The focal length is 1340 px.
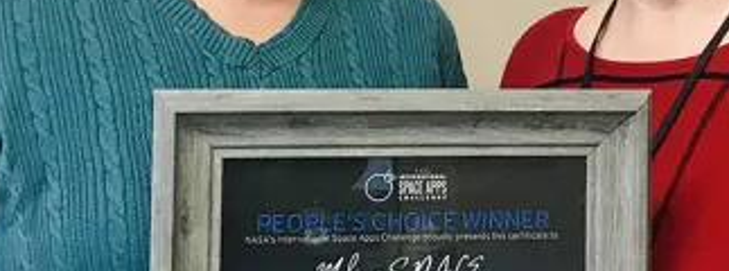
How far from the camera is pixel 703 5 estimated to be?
1.26 meters

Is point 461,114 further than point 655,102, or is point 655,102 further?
point 655,102

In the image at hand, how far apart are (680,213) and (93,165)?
497 millimetres

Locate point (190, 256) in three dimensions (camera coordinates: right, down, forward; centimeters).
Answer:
(-12, 9, 97)

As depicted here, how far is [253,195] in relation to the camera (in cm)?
98

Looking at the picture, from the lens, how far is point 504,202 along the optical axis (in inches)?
39.6

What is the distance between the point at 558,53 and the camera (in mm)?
1407

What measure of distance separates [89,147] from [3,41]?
0.11 m

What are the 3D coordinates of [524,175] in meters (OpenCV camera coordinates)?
(0.12, 0.03, 1.01)

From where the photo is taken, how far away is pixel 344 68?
1.25 meters

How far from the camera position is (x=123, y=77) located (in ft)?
3.74

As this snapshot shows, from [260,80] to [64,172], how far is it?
0.60 feet

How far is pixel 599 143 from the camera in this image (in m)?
1.01

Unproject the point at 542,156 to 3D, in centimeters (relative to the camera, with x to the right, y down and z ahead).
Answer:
(13, 2, 101)

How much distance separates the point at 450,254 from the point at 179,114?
0.23 m

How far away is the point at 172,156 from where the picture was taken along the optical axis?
3.10ft

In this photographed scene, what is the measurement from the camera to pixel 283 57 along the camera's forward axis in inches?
47.5

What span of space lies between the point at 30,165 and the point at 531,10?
0.77 metres

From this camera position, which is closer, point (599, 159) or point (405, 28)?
point (599, 159)

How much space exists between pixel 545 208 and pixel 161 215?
285mm

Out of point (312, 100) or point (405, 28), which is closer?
point (312, 100)
